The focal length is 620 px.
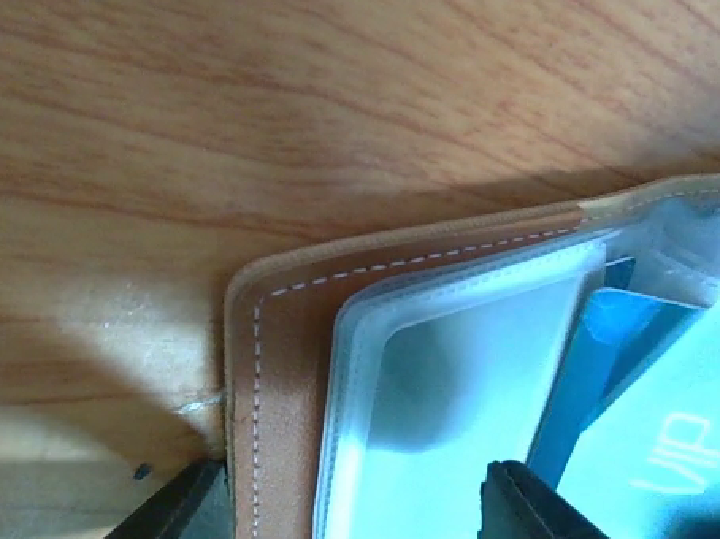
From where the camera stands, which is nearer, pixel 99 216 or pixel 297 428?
pixel 99 216

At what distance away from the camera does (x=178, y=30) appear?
6.1cm

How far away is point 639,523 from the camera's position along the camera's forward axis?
0.380 feet

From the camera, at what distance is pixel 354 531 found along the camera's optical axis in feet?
0.332

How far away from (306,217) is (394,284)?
0.047 ft

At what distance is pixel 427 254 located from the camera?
0.085 m

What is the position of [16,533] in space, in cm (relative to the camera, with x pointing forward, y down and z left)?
(8.2, 3.6, 4.7)

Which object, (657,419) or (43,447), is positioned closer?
(43,447)

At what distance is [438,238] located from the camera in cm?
8.6

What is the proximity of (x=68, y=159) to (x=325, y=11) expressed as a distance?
31 millimetres

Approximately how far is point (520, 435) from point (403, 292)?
1.93 inches

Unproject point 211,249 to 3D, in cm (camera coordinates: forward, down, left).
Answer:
(7.5, -0.2, 1.8)

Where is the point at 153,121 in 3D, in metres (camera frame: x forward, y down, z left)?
(0.064, -0.015, 0.022)

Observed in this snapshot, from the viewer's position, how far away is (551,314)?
9.8cm

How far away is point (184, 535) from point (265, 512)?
26 millimetres

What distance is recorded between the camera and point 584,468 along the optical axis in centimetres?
11.3

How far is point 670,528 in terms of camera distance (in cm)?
11.5

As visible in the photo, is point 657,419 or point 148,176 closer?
point 148,176

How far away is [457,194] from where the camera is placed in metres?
0.091

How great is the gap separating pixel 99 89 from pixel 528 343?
2.82 inches
